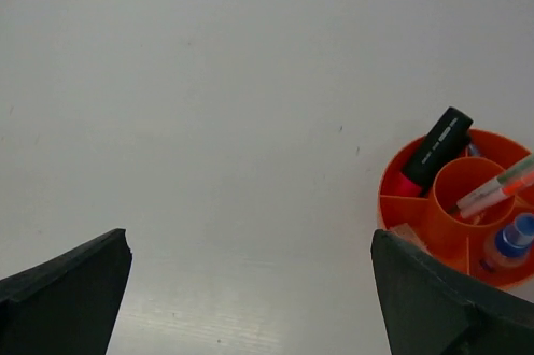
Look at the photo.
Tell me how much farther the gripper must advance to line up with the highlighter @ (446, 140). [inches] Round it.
The highlighter @ (446, 140): 7 inches.

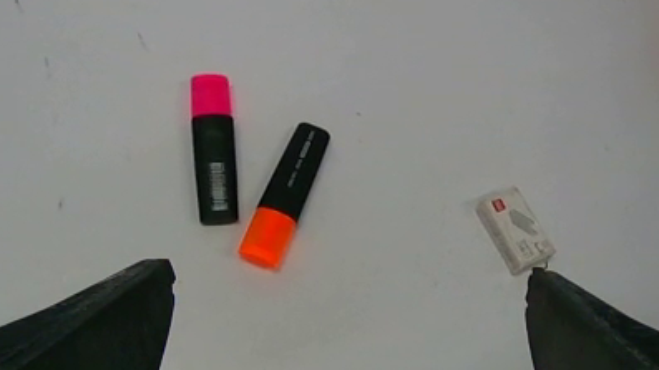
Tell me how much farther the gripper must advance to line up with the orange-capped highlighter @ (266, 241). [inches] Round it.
The orange-capped highlighter @ (266, 241): 6 inches.

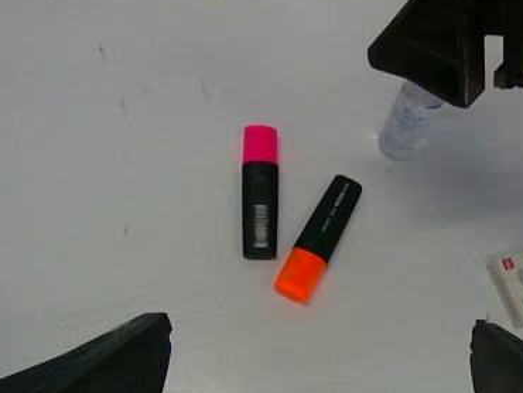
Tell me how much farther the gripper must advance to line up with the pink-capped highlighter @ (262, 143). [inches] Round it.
The pink-capped highlighter @ (262, 143): 10 inches.

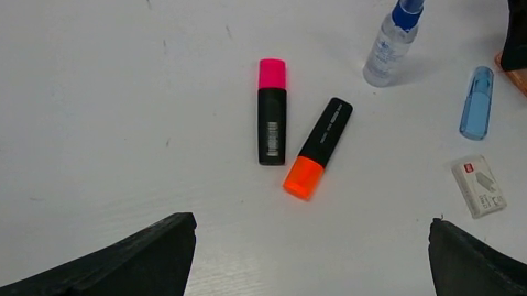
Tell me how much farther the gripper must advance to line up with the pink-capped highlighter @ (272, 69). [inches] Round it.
The pink-capped highlighter @ (272, 69): 10 inches.

